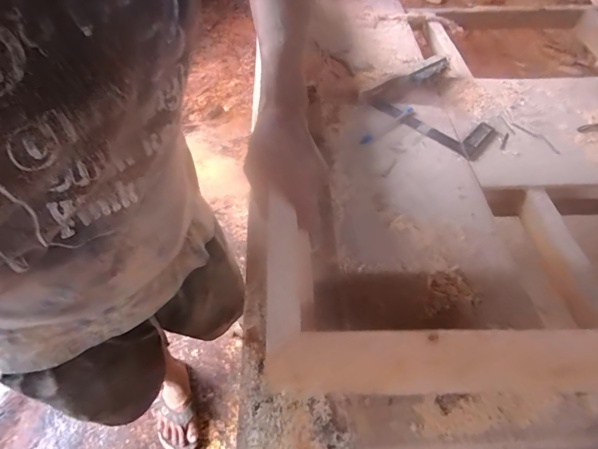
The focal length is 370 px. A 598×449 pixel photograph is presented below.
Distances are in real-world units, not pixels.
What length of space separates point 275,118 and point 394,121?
1.136 feet

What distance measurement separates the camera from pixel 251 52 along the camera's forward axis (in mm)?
2137

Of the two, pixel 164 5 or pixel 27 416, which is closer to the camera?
pixel 164 5

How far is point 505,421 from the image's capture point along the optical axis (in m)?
0.392

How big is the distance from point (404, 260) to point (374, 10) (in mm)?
735

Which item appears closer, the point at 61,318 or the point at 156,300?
the point at 61,318

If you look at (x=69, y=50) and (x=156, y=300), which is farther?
(x=156, y=300)

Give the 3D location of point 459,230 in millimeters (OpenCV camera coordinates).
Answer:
(232, 8, 535)

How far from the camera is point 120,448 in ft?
3.363

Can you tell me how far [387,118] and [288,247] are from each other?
0.407 meters

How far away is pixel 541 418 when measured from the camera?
0.391 metres

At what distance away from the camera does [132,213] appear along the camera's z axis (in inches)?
12.51

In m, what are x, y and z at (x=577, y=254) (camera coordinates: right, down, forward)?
(0.406, 0.044, 0.539)

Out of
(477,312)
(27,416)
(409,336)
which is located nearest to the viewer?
(409,336)

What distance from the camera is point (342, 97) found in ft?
2.317

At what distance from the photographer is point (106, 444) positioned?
1.036m

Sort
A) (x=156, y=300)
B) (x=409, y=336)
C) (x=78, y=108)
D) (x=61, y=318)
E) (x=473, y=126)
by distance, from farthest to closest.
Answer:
(x=473, y=126) > (x=156, y=300) > (x=61, y=318) > (x=409, y=336) > (x=78, y=108)

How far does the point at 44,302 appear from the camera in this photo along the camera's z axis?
1.075 feet

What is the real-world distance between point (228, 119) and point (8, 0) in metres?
1.853

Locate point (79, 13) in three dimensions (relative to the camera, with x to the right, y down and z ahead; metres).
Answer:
(-0.111, -0.107, 0.190)

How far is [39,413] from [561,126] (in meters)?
1.501

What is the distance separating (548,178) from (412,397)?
0.446 meters

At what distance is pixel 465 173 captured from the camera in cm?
61.6
